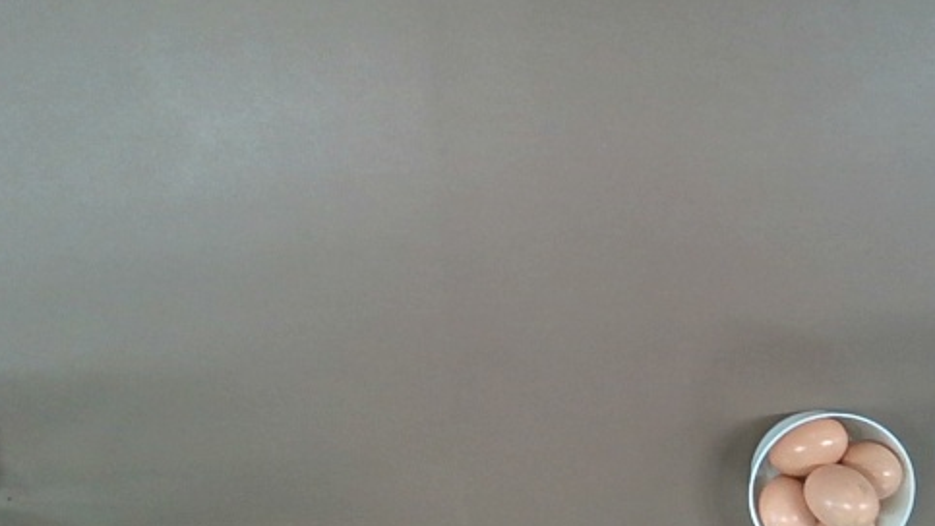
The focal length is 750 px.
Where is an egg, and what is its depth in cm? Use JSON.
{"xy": [817, 443], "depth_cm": 53.5}
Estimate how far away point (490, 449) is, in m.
0.58
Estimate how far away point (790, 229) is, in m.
0.55
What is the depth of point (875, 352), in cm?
56.3
